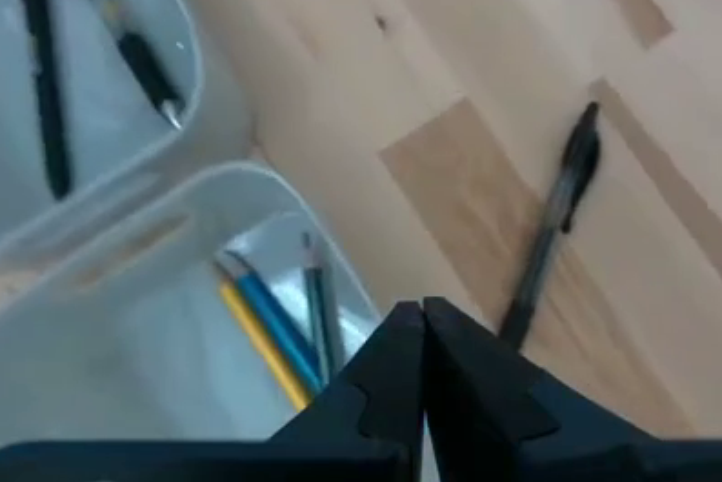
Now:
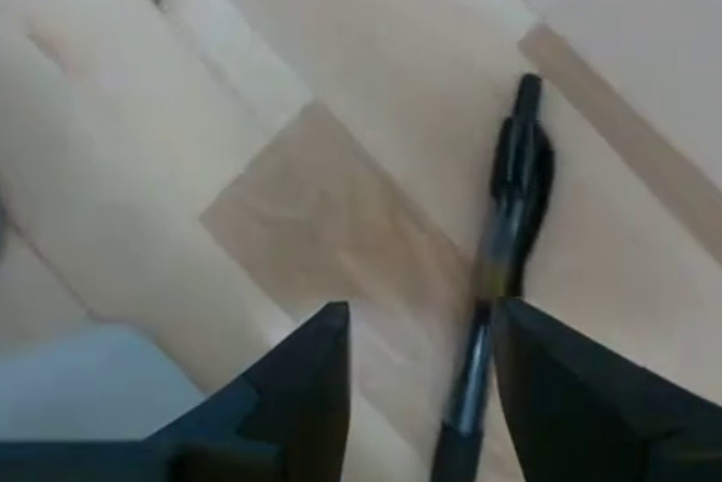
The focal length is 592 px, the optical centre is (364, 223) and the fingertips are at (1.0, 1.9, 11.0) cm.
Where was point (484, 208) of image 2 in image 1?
[554, 174]
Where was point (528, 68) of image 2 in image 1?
[593, 99]
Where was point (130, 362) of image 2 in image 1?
[307, 233]
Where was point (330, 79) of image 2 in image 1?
[477, 87]
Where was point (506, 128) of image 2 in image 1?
[575, 130]
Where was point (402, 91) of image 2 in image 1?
[518, 101]
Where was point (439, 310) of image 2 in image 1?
[517, 230]
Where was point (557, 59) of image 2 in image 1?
[609, 101]
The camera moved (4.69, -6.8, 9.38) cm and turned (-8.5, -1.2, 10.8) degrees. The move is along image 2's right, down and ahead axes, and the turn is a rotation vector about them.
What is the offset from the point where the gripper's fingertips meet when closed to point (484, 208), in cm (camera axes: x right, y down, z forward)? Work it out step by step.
Same point in image 1: (554, 174)
Lens distortion: small
Corrected for the turn = (554, 174) rotated by (8.5, 1.2, -10.8) degrees = (552, 46)
Disparity in y = 46 − 208 = -162 px
Pixels from centre = 46 − 223 = -177 px
Depth = (focal length × move down − pixels from centre × move ahead) ÷ disparity = (592 × (-6.8) − (-177) × 9.38) ÷ (-162) = (-4025.6 − (-1660.26)) ÷ (-162) = -2365.34 ÷ (-162) = 14.6 cm
Right of the camera = (x − centre x) × depth ÷ focal length = (484 − 364) × 14.6 ÷ 592 = 3.0 cm
Down from the camera = (y − centre y) × depth ÷ focal length = (208 − 223) × 14.6 ÷ 592 = -0.4 cm
Offset = (right, down, depth) − fingertips = (3.0, -0.4, 14.6) − (1.0, 1.9, 11.0) = (2.0, -2.3, 3.6) cm
Is that point where the fingertips would close? no
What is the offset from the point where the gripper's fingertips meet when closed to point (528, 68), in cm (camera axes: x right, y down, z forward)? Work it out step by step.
Same point in image 1: (593, 99)
Lens distortion: small
Corrected for the turn = (593, 99) rotated by (8.5, 1.2, -10.8) degrees = (582, -43)
Disparity in y = -43 − 68 = -111 px
Pixels from centre = -43 − 223 = -266 px
Depth = (focal length × move down − pixels from centre × move ahead) ÷ disparity = (592 × (-6.8) − (-266) × 9.38) ÷ (-111) = (-4025.6 − (-2495.08)) ÷ (-111) = -1530.52 ÷ (-111) = 13.8 cm
Right of the camera = (x − centre x) × depth ÷ focal length = (528 − 364) × 13.8 ÷ 592 = 3.8 cm
Down from the camera = (y − centre y) × depth ÷ focal length = (68 − 223) × 13.8 ÷ 592 = -3.6 cm
Offset = (right, down, depth) − fingertips = (3.8, -3.6, 13.8) − (1.0, 1.9, 11.0) = (2.8, -5.5, 2.8) cm
Is that point where the fingertips would close? no
